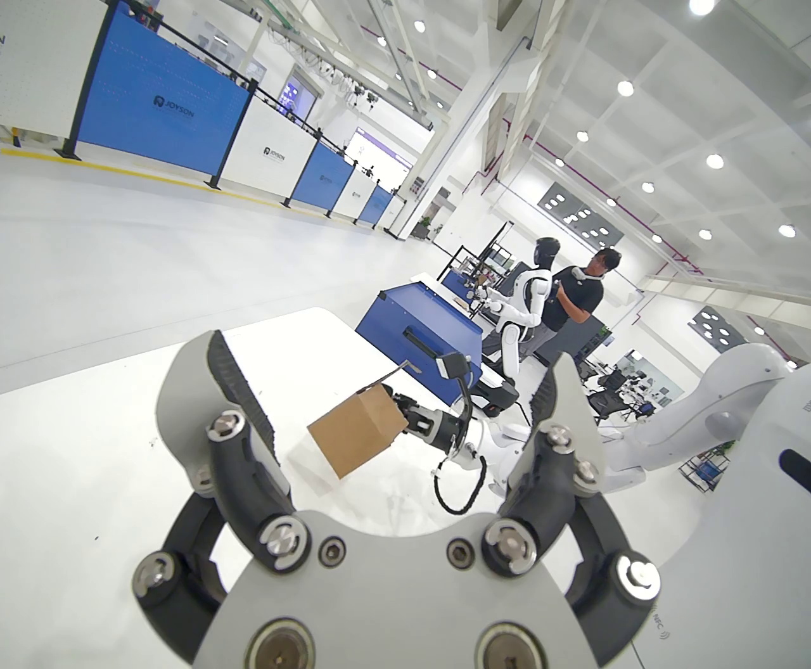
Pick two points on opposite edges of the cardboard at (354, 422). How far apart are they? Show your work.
Real span ≈ 8.5 cm
Endpoints: (341, 403), (376, 454)
Apparent span = √((376 - 341)² + (454 - 403)²) = 62 px
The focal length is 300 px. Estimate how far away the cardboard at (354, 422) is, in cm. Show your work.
Distance from the camera = focal length · real span / apparent span = 300 · 8.5 / 62 = 41.1 cm
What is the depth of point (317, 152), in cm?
429.5
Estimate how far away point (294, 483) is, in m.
0.417
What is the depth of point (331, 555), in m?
0.060
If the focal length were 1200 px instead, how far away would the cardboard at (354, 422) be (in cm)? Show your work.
Distance from the camera = focal length · real span / apparent span = 1200 · 8.5 / 62 = 164.5 cm
